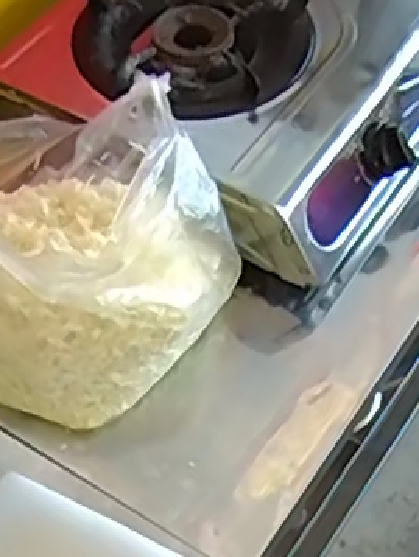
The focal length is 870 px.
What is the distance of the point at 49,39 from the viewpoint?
82.1cm

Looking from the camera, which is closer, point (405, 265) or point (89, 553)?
point (89, 553)

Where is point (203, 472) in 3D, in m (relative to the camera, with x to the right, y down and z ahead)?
(-0.005, 0.157, 0.686)

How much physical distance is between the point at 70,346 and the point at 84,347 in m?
0.011

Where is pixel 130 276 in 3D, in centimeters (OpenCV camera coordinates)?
(-6.0, 0.0, 66.4)

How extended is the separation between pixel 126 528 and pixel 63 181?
11.32 inches

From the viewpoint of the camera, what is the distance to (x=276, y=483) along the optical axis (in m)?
0.676

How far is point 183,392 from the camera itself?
0.747 metres

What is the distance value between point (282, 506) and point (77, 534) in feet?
0.533

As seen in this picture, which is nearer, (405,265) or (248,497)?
(248,497)

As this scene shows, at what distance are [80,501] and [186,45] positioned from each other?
433 millimetres

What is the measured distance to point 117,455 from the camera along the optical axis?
708 millimetres

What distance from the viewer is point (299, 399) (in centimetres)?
71.8

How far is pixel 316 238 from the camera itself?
752 millimetres

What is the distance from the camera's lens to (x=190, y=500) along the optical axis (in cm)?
66.9

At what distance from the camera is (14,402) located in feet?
2.308

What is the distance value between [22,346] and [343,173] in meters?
0.321

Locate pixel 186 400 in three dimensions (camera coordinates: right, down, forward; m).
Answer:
(-0.020, 0.106, 0.742)

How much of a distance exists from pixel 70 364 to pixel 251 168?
0.232 meters

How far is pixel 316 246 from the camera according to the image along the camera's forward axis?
750 mm
